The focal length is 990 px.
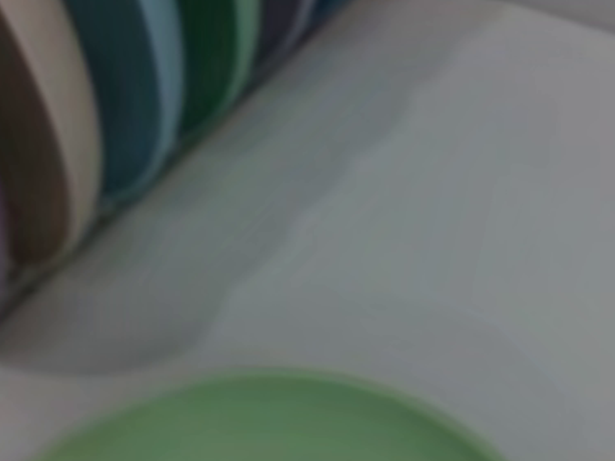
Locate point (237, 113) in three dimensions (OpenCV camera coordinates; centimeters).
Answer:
(-2.7, -4.6, 39.5)

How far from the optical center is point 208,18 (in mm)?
304

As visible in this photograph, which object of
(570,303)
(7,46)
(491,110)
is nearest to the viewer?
(7,46)

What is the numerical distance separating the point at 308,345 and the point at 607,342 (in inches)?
3.67

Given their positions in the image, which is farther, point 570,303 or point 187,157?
point 187,157

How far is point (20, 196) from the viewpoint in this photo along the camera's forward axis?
0.953ft

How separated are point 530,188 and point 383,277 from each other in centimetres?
6.3

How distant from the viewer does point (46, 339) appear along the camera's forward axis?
33.3 cm

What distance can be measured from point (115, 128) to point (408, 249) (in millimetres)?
102

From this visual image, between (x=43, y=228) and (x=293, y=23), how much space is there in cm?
10.9

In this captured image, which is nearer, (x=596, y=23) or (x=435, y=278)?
(x=435, y=278)

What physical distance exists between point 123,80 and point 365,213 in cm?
9.9

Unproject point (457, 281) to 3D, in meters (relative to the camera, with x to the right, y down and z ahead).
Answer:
(0.049, 0.017, 0.321)

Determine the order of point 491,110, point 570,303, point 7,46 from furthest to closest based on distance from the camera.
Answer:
point 491,110 > point 570,303 > point 7,46

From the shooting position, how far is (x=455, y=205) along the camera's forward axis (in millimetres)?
343

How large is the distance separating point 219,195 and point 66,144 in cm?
10.7

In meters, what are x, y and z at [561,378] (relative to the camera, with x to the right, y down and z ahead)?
(0.076, 0.044, 0.289)

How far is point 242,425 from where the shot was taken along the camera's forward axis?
10.46 inches

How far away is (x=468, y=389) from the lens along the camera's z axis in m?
0.292

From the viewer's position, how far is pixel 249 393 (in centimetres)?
26.5

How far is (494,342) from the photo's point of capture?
302 mm

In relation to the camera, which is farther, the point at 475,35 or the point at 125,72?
the point at 475,35

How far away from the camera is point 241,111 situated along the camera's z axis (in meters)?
0.395
